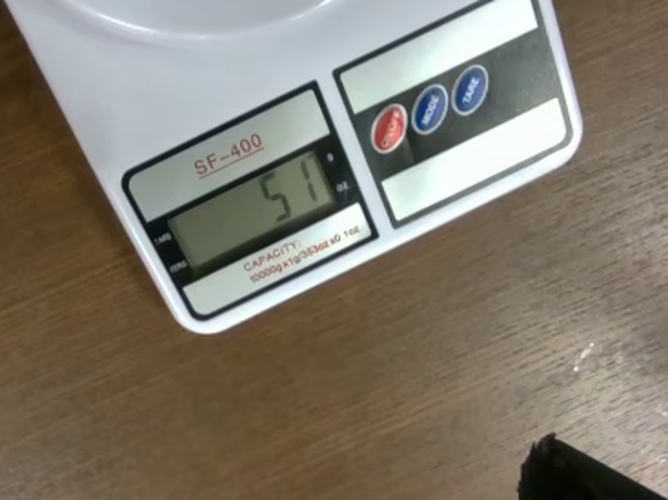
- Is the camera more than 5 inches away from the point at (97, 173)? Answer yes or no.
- yes
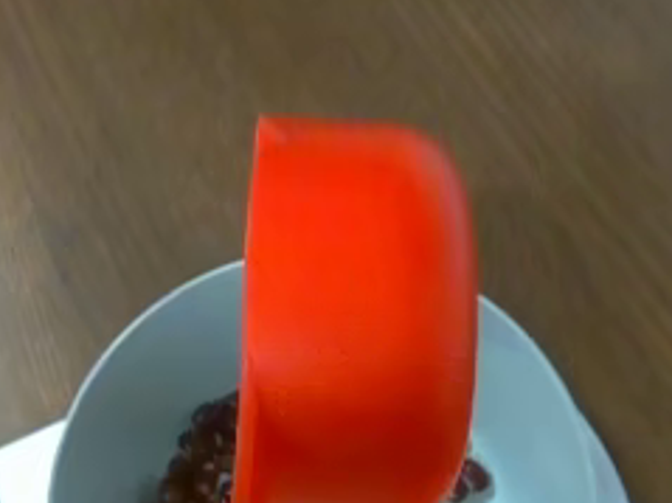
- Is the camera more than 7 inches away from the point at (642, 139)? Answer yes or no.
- yes
